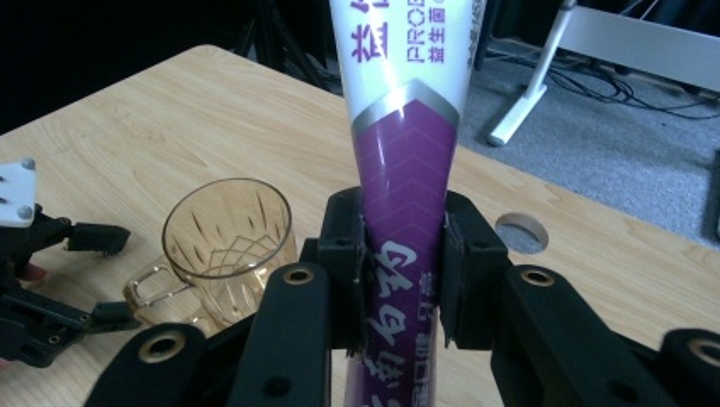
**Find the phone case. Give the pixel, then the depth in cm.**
I can't tell, because I don't see any phone case.

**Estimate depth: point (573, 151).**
Roughly 134.4 centimeters.

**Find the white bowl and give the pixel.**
No white bowl in view, so I can't say.

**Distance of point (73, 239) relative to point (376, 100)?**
The distance is about 31.7 centimeters.

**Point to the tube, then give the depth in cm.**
(403, 153), 8.2 centimeters

